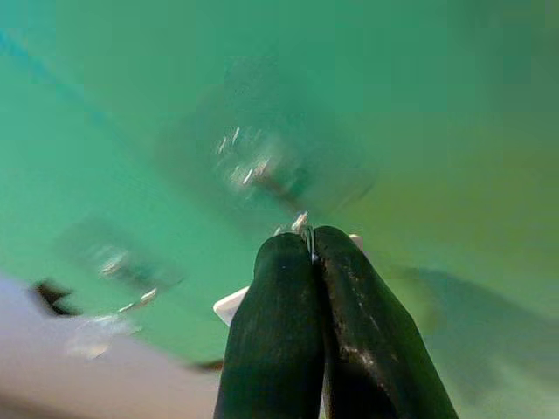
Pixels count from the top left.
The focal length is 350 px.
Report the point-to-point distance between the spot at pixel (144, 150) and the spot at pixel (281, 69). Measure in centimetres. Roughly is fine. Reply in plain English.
Straight line: 5 centimeters.
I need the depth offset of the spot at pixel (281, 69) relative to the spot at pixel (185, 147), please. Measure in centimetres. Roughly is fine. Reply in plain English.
I'd say -2 centimeters.
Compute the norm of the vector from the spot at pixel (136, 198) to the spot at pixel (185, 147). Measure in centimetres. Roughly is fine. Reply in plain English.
Roughly 3 centimeters.
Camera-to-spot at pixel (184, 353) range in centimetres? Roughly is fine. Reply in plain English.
It's about 25 centimeters away.
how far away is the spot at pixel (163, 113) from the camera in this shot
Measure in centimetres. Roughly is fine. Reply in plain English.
Close to 10 centimeters.
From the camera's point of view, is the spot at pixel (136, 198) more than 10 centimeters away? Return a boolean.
True
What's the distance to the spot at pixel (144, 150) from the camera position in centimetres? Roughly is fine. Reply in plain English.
About 11 centimeters from the camera.
